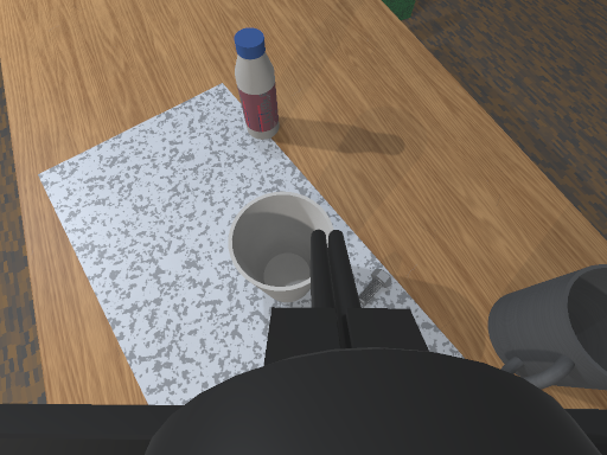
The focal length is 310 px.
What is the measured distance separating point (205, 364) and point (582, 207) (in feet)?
5.954

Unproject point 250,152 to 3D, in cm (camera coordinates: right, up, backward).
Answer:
(-7.0, 9.9, -40.9)

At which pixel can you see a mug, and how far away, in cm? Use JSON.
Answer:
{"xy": [548, 333], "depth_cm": 24.3}

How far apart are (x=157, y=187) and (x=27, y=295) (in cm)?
131.9

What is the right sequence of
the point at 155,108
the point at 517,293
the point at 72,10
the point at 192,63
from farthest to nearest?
the point at 72,10, the point at 192,63, the point at 155,108, the point at 517,293

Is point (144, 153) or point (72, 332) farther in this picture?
point (144, 153)

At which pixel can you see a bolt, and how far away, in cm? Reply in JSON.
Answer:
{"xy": [375, 286], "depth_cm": 32.4}

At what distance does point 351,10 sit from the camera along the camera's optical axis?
0.532 metres

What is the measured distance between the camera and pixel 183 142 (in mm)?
414

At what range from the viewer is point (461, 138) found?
0.423 metres

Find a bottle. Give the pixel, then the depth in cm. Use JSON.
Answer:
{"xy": [256, 84], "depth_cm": 33.6}

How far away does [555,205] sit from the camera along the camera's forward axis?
38.2 cm

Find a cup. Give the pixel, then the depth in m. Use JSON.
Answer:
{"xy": [278, 243], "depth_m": 0.325}

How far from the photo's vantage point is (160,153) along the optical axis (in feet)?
1.335

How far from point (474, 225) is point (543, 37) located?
2337 millimetres

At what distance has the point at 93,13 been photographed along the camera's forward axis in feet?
1.713

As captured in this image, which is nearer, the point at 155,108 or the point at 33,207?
the point at 33,207

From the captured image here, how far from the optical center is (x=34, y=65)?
47.1 centimetres

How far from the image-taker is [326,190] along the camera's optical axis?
0.388m

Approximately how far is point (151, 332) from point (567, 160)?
1973mm

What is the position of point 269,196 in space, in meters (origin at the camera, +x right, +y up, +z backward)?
(-0.028, 0.026, -0.253)
